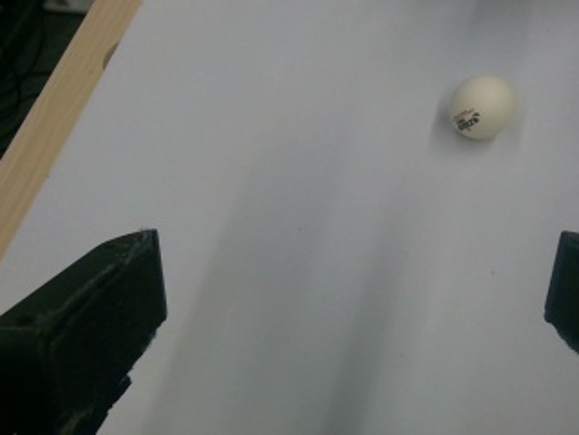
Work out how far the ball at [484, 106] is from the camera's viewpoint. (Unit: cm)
In this image, the depth of the ball at [484, 106] is roughly 22.8 cm.

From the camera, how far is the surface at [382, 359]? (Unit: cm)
The range from the camera to the surface at [382, 359] is 23.0 cm.

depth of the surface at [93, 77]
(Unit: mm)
The surface at [93, 77] lies at roughly 438 mm from the camera.

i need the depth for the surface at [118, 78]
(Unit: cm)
The surface at [118, 78] is at a depth of 39.5 cm.

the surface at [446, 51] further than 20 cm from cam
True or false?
True.

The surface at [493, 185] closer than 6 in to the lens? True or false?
False.

